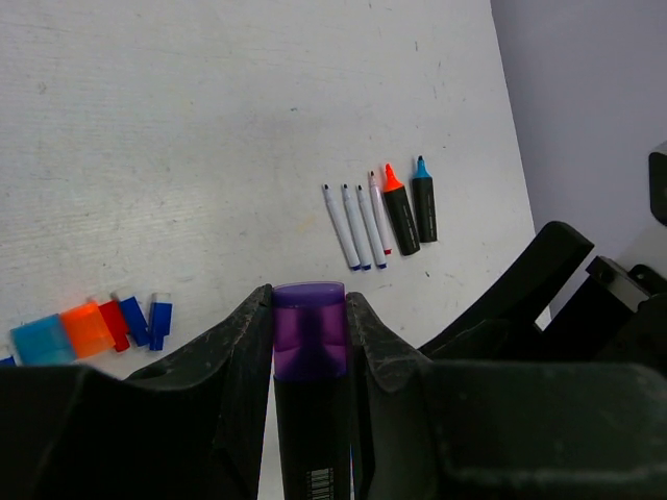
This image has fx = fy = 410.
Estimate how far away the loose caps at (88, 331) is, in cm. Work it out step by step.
True span ≈ 3.1 cm
Edges: (77, 307), (98, 353)
Span in pixels = √((98 − 77)² + (353 − 307)²) = 51 px
Distance = focal length × true span / span in pixels = 410 × 3.1 / 51 = 24.9 cm
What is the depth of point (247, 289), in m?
0.334
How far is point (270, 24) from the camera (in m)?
0.371
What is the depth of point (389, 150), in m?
0.451
